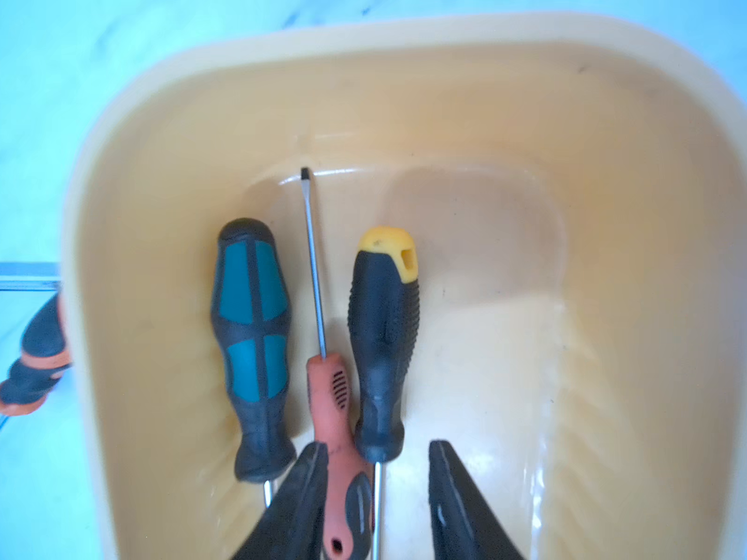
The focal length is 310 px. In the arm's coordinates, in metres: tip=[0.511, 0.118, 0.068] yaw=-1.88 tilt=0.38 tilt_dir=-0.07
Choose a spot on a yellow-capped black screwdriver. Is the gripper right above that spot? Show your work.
Yellow-capped black screwdriver: at (382, 339)
Going straight down, the gripper lands at: (386, 417)
Gap right in the image ~ -0.001 m
Gap up in the image ~ 0.030 m
Image right, in the arm's axes = (cos(yaw), sin(yaw)) = (cos(-1.88), sin(-1.88)) = (-0.304, -0.953)
Image up, in the arm's axes = (-sin(yaw), cos(yaw)) = (0.953, -0.304)
Move = gap right * image right + gap up * image up = -0.001 * (-0.304, -0.953) + 0.030 * (0.953, -0.304) = (0.029, -0.008) m
Goal = tip + move = (0.511, 0.118) + (0.029, -0.008) = (0.540, 0.110) m
Distance to move = sqrt(0.029**2 + (-0.008)**2) = 0.030 m
Lined up (within 0.02 m)? 0.030 >= 0.02, so no
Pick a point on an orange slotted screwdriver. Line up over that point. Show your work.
Orange slotted screwdriver: at (334, 412)
Going straight down, the gripper lands at: (386, 417)
Gap right in the image ~ -0.020 m
Gap up in the image ~ -0.002 m
Image right, in the arm's axes = (cos(yaw), sin(yaw)) = (cos(-1.88), sin(-1.88)) = (-0.304, -0.953)
Image up, in the arm's axes = (-sin(yaw), cos(yaw)) = (0.953, -0.304)
Move = gap right * image right + gap up * image up = -0.020 * (-0.304, -0.953) + (-0.002) * (0.953, -0.304) = (0.004, 0.020) m
Goal = tip + move = (0.511, 0.118) + (0.004, 0.020) = (0.515, 0.138) m
Distance to move = sqrt(0.004**2 + 0.020**2) = 0.02040 m
Already lined up (within 0.02 m)? 0.02040 >= 0.02, so no
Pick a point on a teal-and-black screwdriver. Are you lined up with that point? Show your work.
Teal-and-black screwdriver: at (252, 339)
Going straight down, the gripper lands at: (386, 417)
Gap right in the image ~ -0.050 m
Gap up in the image ~ 0.027 m
Image right, in the arm's axes = (cos(yaw), sin(yaw)) = (cos(-1.88), sin(-1.88)) = (-0.304, -0.953)
Image up, in the arm's axes = (-sin(yaw), cos(yaw)) = (0.953, -0.304)
Move = gap right * image right + gap up * image up = -0.050 * (-0.304, -0.953) + 0.027 * (0.953, -0.304) = (0.041, 0.039) m
Goal = tip + move = (0.511, 0.118) + (0.041, 0.039) = (0.552, 0.157) m
Distance to move = sqrt(0.041**2 + 0.039**2) = 0.057 m
Lined up (within 0.02 m)? 0.057 >= 0.02, so no
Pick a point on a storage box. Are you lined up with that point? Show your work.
Storage box: at (87, 242)
Going straight down, the gripper lands at: (386, 417)
Gap right in the image ~ -0.078 m
Gap up in the image ~ 0.060 m
Image right, in the arm's axes = (cos(yaw), sin(yaw)) = (cos(-1.88), sin(-1.88)) = (-0.304, -0.953)
Image up, in the arm's axes = (-sin(yaw), cos(yaw)) = (0.953, -0.304)
Move = gap right * image right + gap up * image up = -0.078 * (-0.304, -0.953) + 0.060 * (0.953, -0.304) = (0.081, 0.056) m
Goal = tip + move = (0.511, 0.118) + (0.081, 0.056) = (0.592, 0.174) m
Distance to move = sqrt(0.081**2 + 0.056**2) = 0.098 m
Lined up (within 0.02 m)? 0.098 >= 0.02, so no
